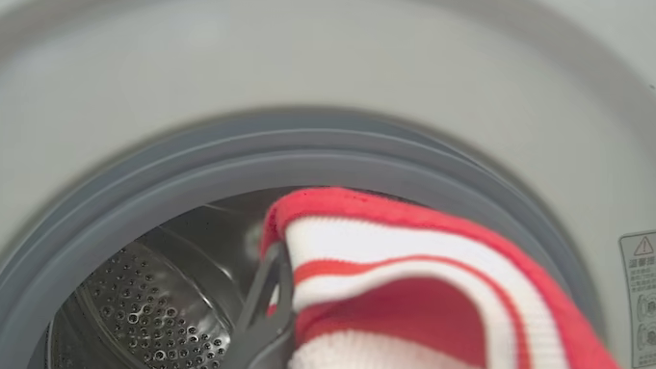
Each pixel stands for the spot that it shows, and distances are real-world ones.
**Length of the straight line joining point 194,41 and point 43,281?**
About 4.1 in

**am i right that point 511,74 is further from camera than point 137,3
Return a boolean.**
True

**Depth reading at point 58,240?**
About 6.5 in

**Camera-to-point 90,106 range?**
About 6.4 in

